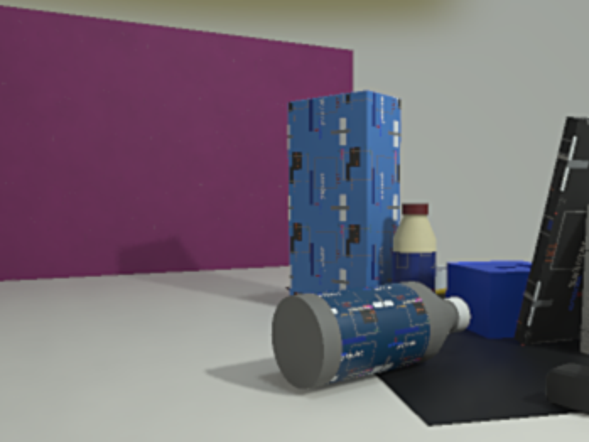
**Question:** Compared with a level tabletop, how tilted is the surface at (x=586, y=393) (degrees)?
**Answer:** 90

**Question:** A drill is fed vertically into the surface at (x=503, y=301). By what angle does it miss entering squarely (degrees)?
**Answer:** 90

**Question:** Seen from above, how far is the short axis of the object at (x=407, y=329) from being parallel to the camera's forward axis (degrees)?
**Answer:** 34

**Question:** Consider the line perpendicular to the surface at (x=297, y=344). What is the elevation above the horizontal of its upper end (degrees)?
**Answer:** 0

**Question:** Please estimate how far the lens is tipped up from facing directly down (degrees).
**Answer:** 89

